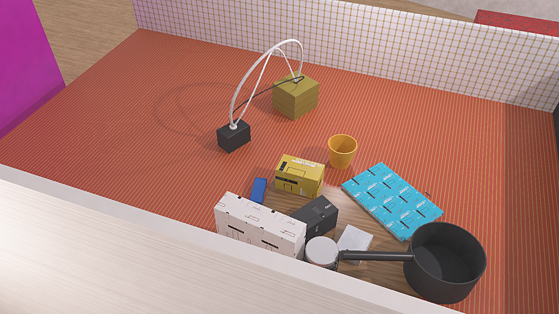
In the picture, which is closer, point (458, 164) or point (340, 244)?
point (340, 244)

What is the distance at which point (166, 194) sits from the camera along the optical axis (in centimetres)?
125.1

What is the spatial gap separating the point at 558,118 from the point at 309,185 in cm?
90.8

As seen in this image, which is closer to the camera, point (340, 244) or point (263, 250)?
point (263, 250)

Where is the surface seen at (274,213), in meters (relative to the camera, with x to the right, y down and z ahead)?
(-0.012, 0.129, 1.005)

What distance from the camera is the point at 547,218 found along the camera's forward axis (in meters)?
1.202

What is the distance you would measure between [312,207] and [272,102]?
0.526 m

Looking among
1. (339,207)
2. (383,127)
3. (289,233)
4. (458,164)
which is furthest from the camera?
(383,127)

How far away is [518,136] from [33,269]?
4.654 feet

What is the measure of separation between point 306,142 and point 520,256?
26.55 inches

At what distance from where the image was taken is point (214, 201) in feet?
4.052

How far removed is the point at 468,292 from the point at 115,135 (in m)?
1.123

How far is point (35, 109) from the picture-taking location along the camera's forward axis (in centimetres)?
171.0

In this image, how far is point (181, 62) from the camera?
5.739 feet

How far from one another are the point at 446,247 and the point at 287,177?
0.449m

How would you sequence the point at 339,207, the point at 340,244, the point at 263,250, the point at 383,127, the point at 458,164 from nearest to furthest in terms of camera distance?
the point at 263,250
the point at 340,244
the point at 339,207
the point at 458,164
the point at 383,127

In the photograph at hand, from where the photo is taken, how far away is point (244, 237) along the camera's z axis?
1034mm

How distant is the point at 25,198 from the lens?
0.533 m

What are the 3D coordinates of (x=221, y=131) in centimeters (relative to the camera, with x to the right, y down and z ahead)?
(-17.7, -7.7, 134.7)

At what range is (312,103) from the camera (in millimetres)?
1521

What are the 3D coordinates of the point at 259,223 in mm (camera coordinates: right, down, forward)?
(-44, 149, 984)

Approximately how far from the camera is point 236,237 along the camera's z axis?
1053 mm

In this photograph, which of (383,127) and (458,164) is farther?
(383,127)
